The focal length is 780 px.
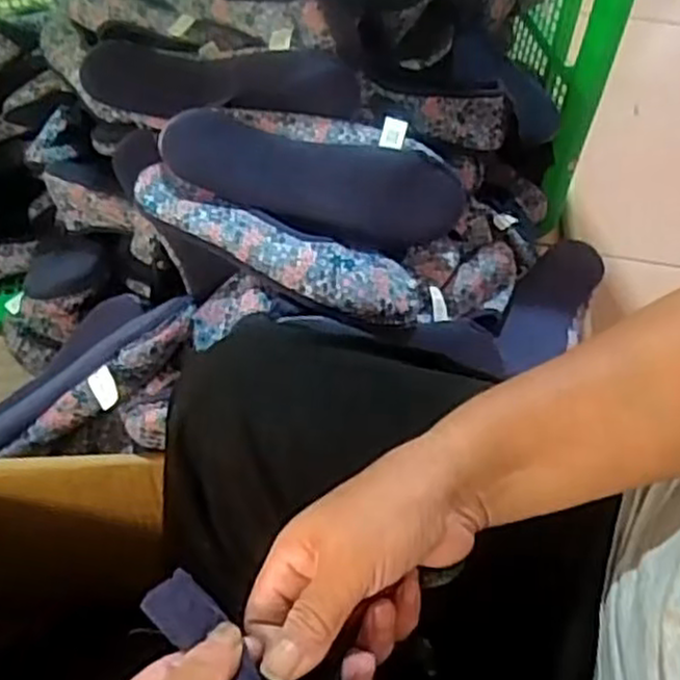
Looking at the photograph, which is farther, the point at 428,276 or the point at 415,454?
the point at 428,276

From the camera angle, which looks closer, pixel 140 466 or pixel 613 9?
pixel 140 466

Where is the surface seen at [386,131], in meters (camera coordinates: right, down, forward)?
(0.042, -0.190, 0.683)

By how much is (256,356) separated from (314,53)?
39.5 centimetres

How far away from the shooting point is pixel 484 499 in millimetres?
387

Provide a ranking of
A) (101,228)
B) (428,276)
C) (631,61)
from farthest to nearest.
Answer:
1. (631,61)
2. (101,228)
3. (428,276)

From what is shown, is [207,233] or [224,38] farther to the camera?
[224,38]

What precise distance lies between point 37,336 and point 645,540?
669 millimetres

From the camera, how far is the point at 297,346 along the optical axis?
488mm

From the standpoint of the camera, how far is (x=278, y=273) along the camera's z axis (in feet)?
2.14

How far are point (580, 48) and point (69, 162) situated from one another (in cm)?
60.2

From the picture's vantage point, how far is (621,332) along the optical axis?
42.2 centimetres

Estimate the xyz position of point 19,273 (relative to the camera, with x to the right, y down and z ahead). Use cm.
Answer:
(-42.7, -9.1, 101.8)

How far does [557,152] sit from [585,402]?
0.67 metres

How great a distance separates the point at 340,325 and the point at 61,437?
0.844 feet

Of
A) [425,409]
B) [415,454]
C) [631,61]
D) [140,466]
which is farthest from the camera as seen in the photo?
[631,61]

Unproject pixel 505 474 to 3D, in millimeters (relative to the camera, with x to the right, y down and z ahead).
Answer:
(81, 63, 389)

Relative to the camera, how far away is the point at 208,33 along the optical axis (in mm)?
854

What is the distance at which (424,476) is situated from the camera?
36.8 centimetres

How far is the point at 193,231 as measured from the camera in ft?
2.17

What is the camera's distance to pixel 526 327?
0.83m

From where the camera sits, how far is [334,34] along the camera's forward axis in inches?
29.37

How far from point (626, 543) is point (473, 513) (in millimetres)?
116
